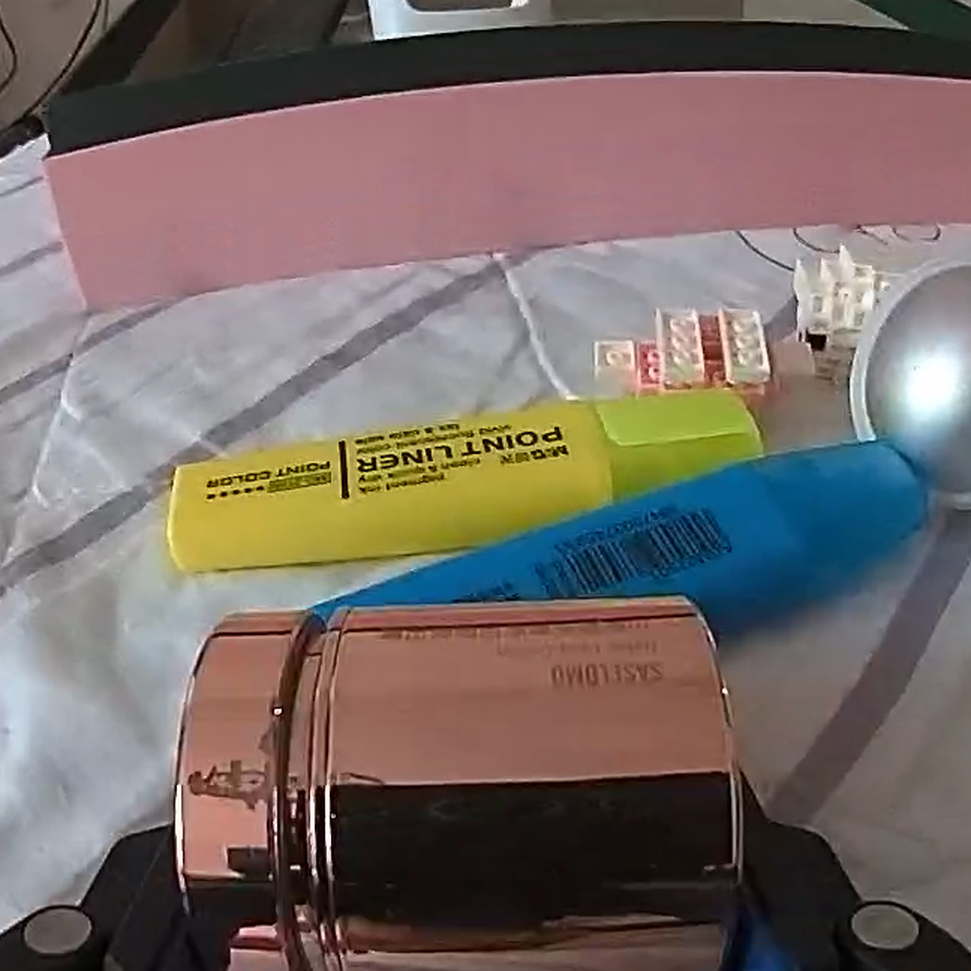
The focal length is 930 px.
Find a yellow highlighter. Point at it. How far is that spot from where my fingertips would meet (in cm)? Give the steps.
Where the fingertips would meet: pixel (459, 754), depth ≈ 13.1 cm
Yellow highlighter: pixel (454, 480), depth ≈ 15.0 cm
Forward = object depth - fingertip depth = 15.0 - 13.1 = 1.9 cm
Right of the fingertips ≈ -0.1 cm
Down from the fingertips ≈ -4.0 cm
Straight-line distance = √(forward² + right² + down²) = √(1.9² + (-0.1)² + (-4.0)²) = 4.4 cm
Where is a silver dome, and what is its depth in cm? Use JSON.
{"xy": [964, 397], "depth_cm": 13.6}
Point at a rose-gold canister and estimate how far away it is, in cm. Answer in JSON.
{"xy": [462, 802], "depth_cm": 8.1}
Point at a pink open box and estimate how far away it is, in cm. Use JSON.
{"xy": [544, 188], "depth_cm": 22.2}
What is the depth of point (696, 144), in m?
0.218
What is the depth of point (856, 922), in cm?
7.4
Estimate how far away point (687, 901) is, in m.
0.079
